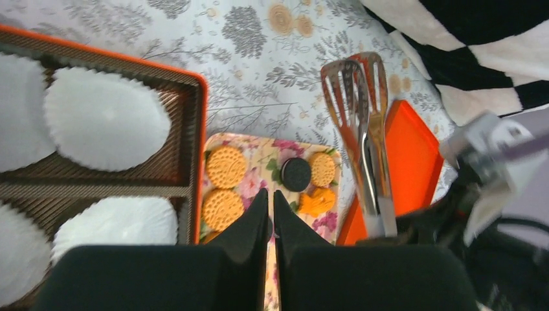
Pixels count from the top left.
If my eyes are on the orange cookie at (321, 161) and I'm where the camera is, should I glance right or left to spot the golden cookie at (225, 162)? left
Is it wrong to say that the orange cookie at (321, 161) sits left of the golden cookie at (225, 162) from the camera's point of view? yes
